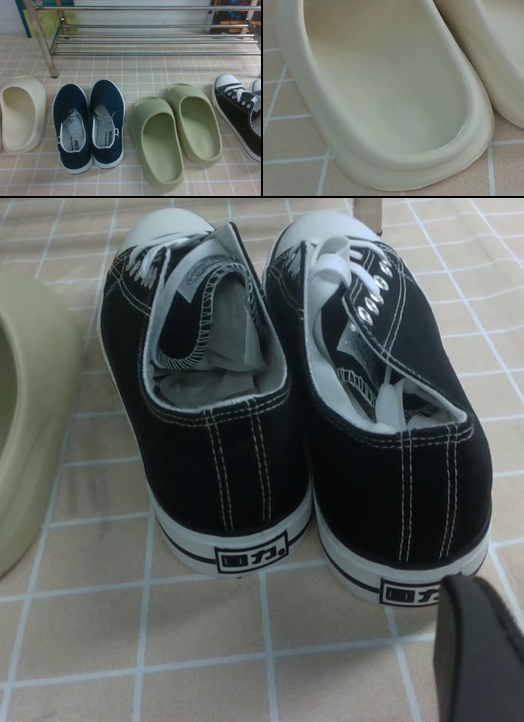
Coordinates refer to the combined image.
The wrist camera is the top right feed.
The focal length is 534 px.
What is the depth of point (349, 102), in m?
0.357
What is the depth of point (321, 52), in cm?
39.2
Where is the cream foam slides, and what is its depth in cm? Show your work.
Pixel: (393, 73)
Opposite edges: (304, 100), (447, 28)
Apparent size = sqrt((447 - 304)^2 + (100 - 28)^2) = 160 px
Physical size: about 10.4 cm
Depth = focal length * physical size / apparent size = 534 * 10.4 / 160 = 34.7 cm
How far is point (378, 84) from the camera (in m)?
0.372
